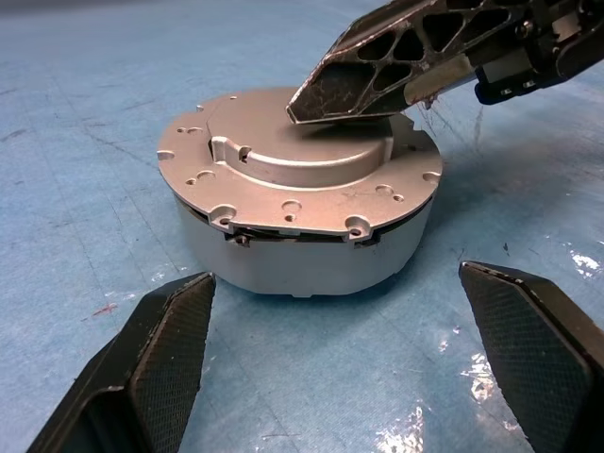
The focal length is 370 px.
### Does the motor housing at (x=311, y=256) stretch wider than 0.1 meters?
Nope.

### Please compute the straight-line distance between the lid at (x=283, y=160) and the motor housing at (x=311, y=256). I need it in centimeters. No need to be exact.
Around 3 centimeters.

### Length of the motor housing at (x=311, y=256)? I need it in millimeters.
Around 90 millimeters.

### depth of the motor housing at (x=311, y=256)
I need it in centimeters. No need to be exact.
Around 10 centimeters.

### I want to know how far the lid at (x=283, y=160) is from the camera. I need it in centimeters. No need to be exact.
Around 11 centimeters.

